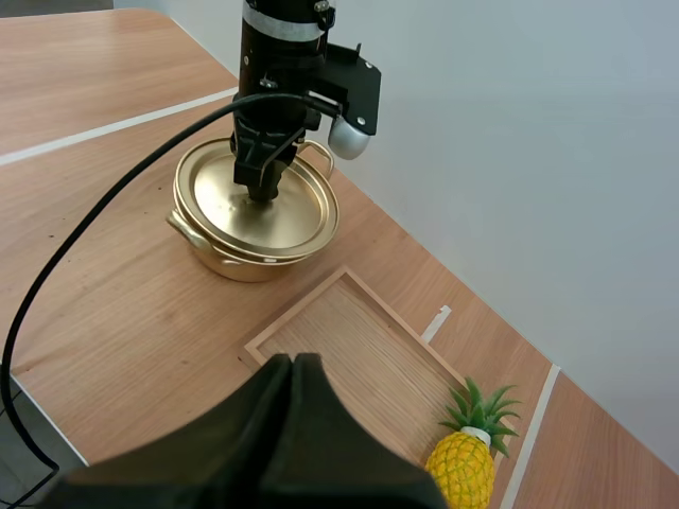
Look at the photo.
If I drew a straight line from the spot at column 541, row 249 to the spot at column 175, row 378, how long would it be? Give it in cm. 42.2 cm
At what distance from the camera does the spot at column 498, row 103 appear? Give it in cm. 43.7 cm
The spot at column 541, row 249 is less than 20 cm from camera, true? Nope
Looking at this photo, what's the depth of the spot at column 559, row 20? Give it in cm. 37.0 cm
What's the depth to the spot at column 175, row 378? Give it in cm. 36.1 cm
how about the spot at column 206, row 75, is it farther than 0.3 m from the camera Yep
